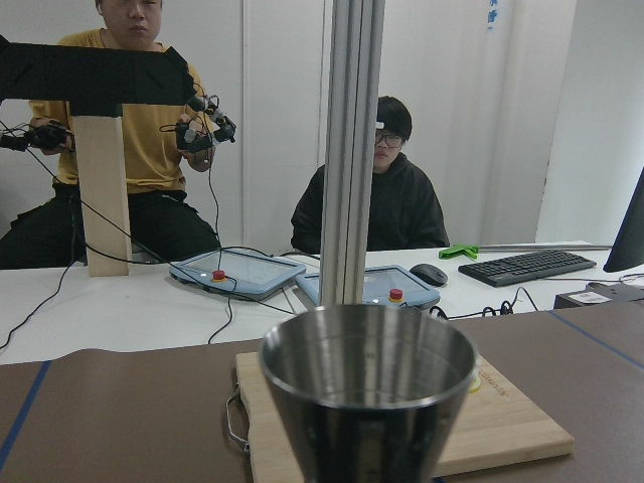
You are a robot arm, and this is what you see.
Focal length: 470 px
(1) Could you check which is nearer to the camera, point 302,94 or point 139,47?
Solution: point 139,47
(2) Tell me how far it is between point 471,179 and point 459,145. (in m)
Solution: 0.24
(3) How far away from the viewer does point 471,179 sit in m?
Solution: 2.74
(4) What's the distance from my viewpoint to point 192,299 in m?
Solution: 1.08
